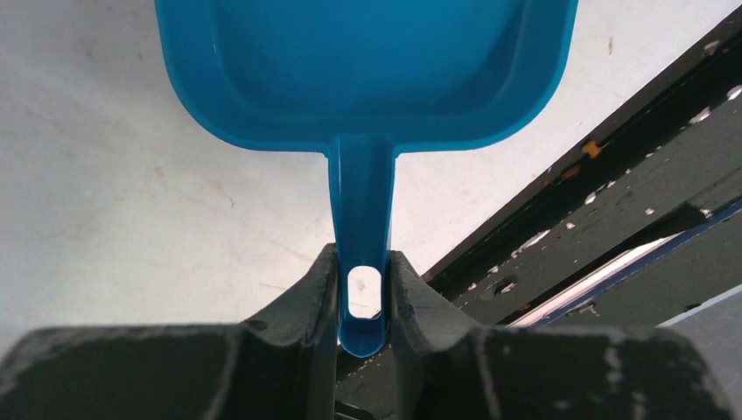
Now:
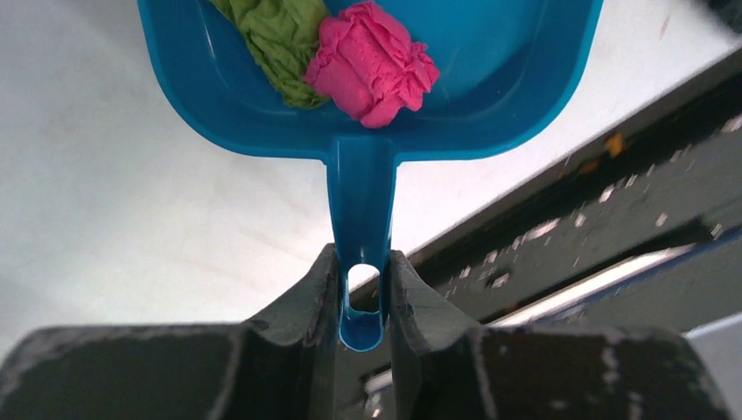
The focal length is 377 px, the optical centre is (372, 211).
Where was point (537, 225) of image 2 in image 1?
[532, 232]
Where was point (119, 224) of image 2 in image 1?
[151, 293]
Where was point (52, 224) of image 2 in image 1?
[94, 302]
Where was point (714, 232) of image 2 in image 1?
[706, 211]
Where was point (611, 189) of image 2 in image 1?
[594, 193]
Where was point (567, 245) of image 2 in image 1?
[564, 246]
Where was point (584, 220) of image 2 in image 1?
[575, 221]
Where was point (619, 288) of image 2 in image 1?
[624, 276]
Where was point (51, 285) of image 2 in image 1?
hidden
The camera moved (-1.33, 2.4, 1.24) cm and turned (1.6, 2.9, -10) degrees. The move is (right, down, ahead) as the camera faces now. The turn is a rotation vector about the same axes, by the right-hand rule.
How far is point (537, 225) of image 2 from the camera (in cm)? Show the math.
In image 1: (532, 232)
Lens distortion: small
With the camera's turn undone = (532, 232) rotated by (-1.6, -2.9, 10) degrees = (504, 267)
Shift in y = 267 - 225 = 42 px
Pixels from centre = 267 - 211 = 56 px
Depth = (focal length · move down - pixels from centre · move ahead) / shift = (377 · 2.4 - 56 · 1.24) / 42 = (904.8 - 69.44) / 42 = 835.36 / 42 = 19.9 cm
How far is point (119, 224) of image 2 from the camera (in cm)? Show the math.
In image 1: (151, 293)
Lens distortion: small
With the camera's turn undone = (151, 293) rotated by (-1.6, -2.9, 10) degrees = (111, 264)
Shift in y = 264 - 224 = 40 px
Pixels from centre = 264 - 211 = 53 px
Depth = (focal length · move down - pixels from centre · move ahead) / shift = (377 · 2.4 - 53 · 1.24) / 40 = (904.8 - 65.72) / 40 = 839.08 / 40 = 21.0 cm
